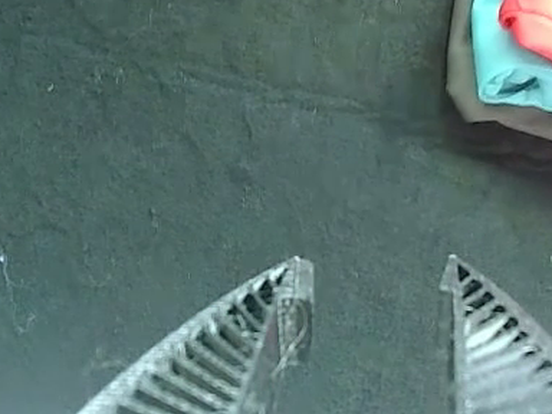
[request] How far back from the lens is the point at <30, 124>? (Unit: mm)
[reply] 318 mm
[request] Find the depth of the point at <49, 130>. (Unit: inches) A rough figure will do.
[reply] 12 in
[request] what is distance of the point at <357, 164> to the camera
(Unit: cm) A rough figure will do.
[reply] 31 cm
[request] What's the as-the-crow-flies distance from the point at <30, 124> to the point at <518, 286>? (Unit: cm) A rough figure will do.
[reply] 24 cm
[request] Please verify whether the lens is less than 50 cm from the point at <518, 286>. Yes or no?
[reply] yes
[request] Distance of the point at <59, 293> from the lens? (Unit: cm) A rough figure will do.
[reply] 31 cm
